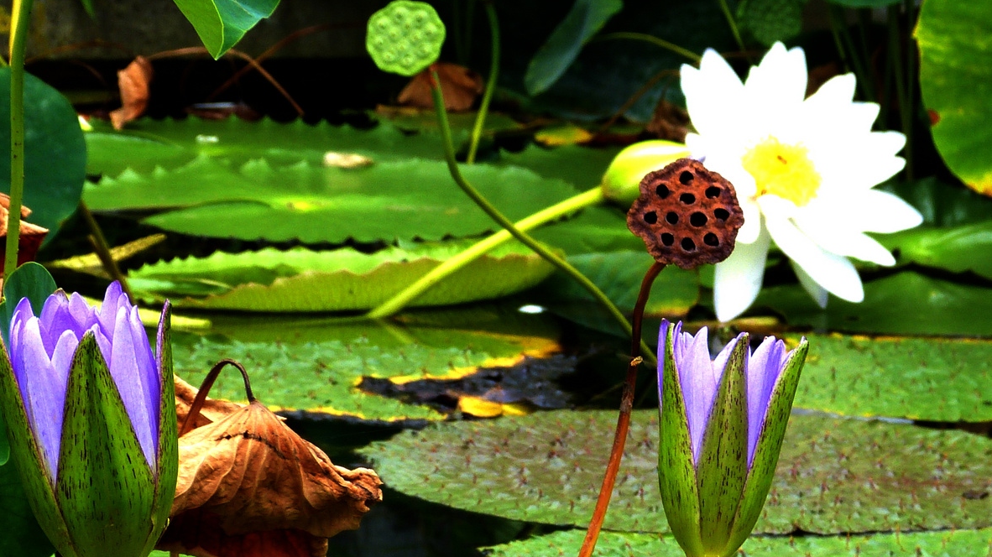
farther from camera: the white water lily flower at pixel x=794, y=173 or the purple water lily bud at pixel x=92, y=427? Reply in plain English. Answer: When the white water lily flower at pixel x=794, y=173 and the purple water lily bud at pixel x=92, y=427 are compared by camera distance, the farther is the white water lily flower.
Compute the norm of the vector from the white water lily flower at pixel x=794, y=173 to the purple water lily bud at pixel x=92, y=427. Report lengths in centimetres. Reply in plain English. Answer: From the white water lily flower at pixel x=794, y=173 to the purple water lily bud at pixel x=92, y=427 it is 91.0 cm.
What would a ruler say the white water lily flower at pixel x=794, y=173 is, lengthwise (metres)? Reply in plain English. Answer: The estimated length of the white water lily flower at pixel x=794, y=173 is 0.211 m.
